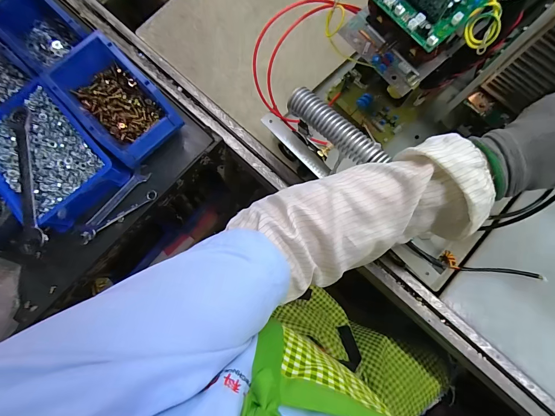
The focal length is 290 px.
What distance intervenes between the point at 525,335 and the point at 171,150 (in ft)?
2.041

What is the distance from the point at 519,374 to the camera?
432 millimetres

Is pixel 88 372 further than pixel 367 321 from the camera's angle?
No

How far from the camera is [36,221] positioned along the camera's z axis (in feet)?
1.307

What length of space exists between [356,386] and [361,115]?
375 millimetres

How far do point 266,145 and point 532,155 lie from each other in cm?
35.2

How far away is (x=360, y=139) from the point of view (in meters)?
0.333

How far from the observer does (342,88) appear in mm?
472

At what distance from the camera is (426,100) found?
465 millimetres

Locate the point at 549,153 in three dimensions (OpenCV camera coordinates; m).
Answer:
(0.226, -0.046, 0.243)

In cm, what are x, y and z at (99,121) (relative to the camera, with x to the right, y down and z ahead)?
(-28.5, -13.9, 46.9)

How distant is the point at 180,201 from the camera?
819 millimetres

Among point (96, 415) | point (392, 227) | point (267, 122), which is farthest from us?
point (267, 122)

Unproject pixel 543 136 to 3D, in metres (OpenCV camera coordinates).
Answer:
(0.216, -0.058, 0.237)

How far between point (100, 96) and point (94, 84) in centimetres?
2.5

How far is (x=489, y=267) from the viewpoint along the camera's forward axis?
459 millimetres

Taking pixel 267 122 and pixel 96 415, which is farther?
pixel 267 122

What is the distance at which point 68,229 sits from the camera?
45.6cm

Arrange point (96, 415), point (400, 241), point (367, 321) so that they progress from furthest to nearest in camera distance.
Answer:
point (367, 321) > point (400, 241) > point (96, 415)

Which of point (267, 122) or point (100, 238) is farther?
point (100, 238)

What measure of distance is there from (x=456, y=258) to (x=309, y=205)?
32.9 centimetres

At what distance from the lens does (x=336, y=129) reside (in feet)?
1.108

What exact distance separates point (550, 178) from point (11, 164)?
0.655 metres
